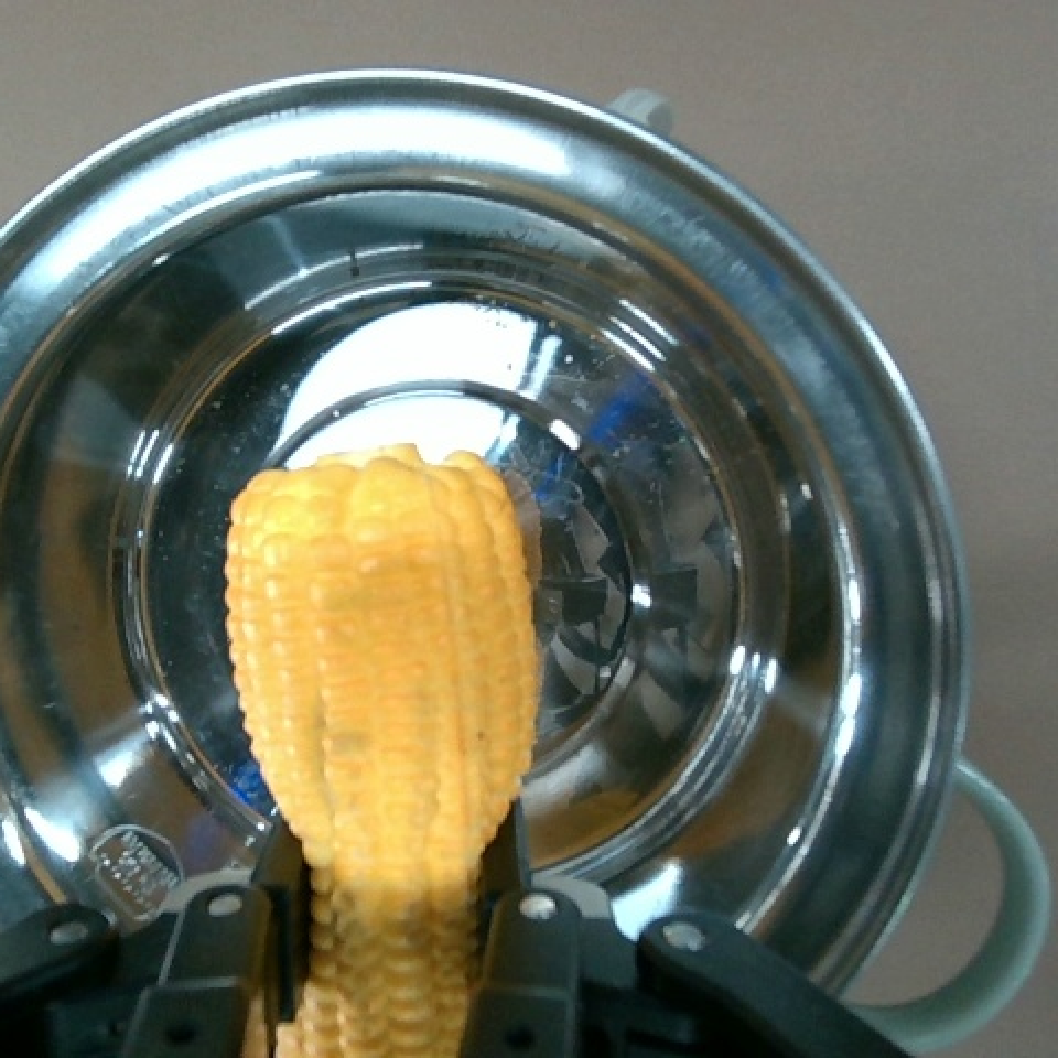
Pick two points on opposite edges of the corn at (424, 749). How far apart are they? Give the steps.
Real span ≈ 4.2 cm
Edge pixels: (262, 769), (531, 737)
Span in the image = sqrt((531 - 262)^2 + (769 - 737)^2) = 271 px
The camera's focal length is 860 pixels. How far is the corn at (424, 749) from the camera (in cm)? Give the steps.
Distance from the camera = focal length * real span / span in the image = 860 * 4.2 / 271 = 13.3 cm
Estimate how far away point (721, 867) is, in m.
0.206
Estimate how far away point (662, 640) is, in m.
0.263
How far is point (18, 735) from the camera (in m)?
0.221
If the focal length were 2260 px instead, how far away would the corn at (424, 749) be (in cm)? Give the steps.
Distance from the camera = focal length * real span / span in the image = 2260 * 4.2 / 271 = 35.0 cm
